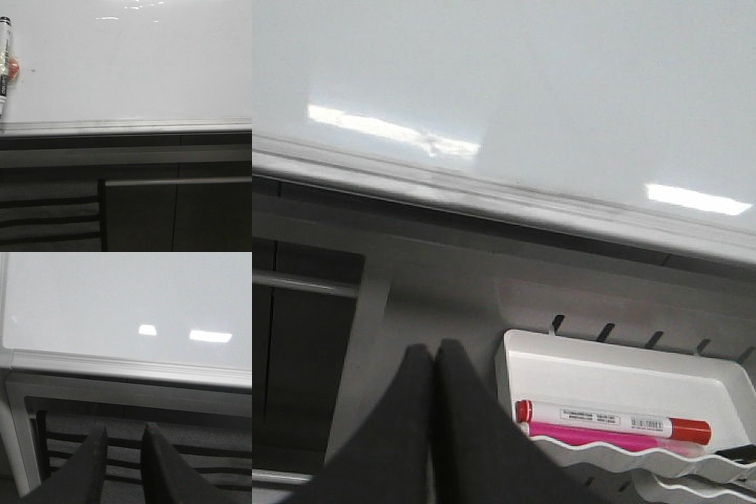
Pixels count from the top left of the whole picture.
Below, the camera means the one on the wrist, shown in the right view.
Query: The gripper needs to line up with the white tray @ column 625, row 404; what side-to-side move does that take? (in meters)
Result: 0.140 meters right.
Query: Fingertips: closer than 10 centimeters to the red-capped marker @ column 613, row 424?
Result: No.
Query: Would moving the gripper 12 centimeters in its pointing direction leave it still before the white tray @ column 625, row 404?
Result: Yes.
